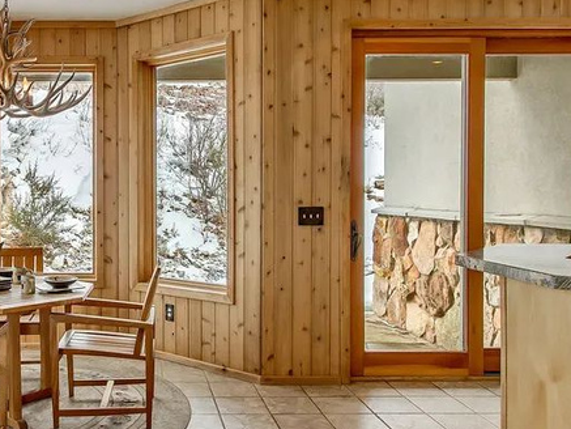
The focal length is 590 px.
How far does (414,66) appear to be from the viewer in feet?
14.4

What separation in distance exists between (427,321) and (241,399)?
154cm

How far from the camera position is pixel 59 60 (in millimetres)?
4557

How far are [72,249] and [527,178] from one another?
3.45 meters

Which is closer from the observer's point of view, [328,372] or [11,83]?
[11,83]

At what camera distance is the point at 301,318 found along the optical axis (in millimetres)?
4193

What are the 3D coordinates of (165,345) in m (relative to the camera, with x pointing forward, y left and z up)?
(4.56, 0.96, -1.04)

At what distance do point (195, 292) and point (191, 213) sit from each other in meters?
0.62

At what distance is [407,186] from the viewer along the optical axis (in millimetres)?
4447

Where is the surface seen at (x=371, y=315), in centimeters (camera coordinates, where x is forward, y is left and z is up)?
(443, -55, -71)

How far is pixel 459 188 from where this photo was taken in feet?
14.7

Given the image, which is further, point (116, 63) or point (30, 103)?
point (116, 63)

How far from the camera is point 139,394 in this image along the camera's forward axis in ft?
11.9

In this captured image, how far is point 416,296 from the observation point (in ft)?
14.9

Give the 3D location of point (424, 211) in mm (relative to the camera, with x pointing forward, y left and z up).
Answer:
(4479, -912, 31)

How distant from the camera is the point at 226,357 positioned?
428 centimetres

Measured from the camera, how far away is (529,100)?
4606 millimetres

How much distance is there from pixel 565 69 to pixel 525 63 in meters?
0.29

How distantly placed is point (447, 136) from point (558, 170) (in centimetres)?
81

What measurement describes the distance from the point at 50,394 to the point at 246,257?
1.60 m

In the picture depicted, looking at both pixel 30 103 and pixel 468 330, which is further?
pixel 468 330
